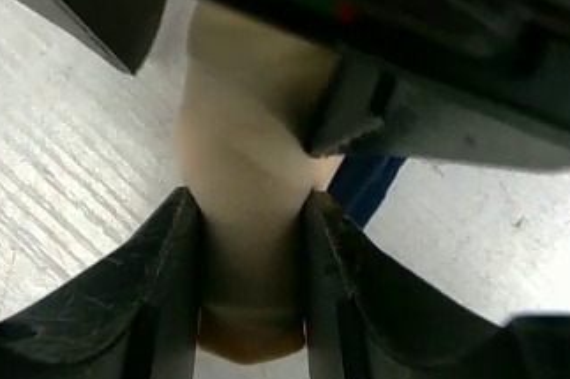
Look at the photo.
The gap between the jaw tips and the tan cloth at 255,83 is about 31 millimetres.
